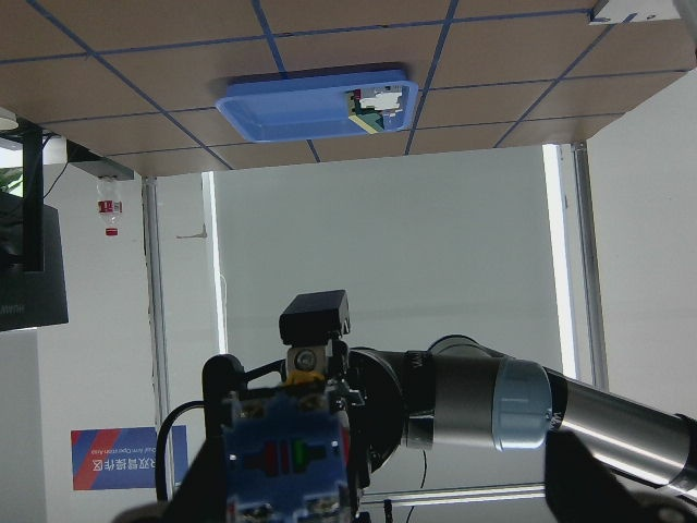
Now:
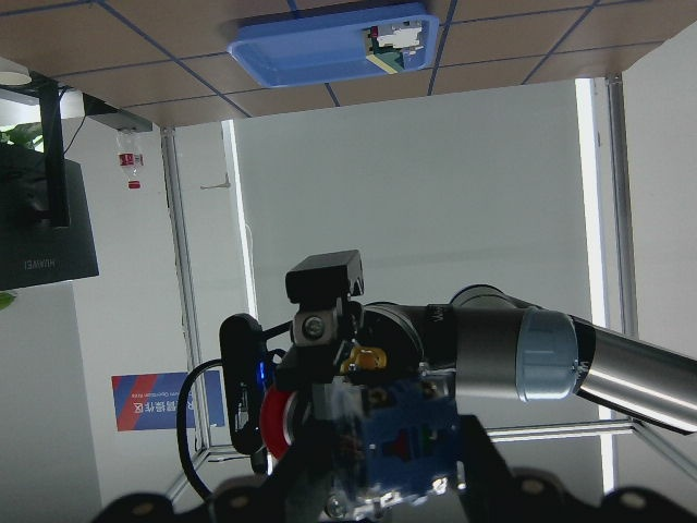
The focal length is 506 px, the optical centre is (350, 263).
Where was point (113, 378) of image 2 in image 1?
[73, 433]
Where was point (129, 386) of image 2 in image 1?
[88, 441]
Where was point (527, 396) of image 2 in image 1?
[503, 444]
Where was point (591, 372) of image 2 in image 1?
[564, 423]
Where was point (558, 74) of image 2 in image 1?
[527, 140]
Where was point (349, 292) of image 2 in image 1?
[340, 332]
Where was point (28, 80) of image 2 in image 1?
[15, 125]
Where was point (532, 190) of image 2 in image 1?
[503, 248]
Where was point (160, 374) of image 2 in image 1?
[123, 429]
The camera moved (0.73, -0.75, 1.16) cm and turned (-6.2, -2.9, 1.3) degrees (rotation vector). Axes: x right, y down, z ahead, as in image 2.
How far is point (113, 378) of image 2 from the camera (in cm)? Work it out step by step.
Same point in image 1: (73, 433)
Lens distortion: small
Without the rotation = (73, 433) rotated by (6.2, 2.9, -1.3) degrees = (116, 376)
Parallax in x = 116 - 113 = 3 px, too small to triangulate
Estimated depth ≈ 249.8 cm
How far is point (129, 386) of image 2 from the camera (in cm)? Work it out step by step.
Same point in image 1: (88, 441)
Lens distortion: small
Without the rotation = (88, 441) rotated by (6.2, 2.9, -1.3) degrees = (130, 383)
Parallax in y = 383 - 386 = -3 px, too small to triangulate
Estimated depth ≈ 249.0 cm
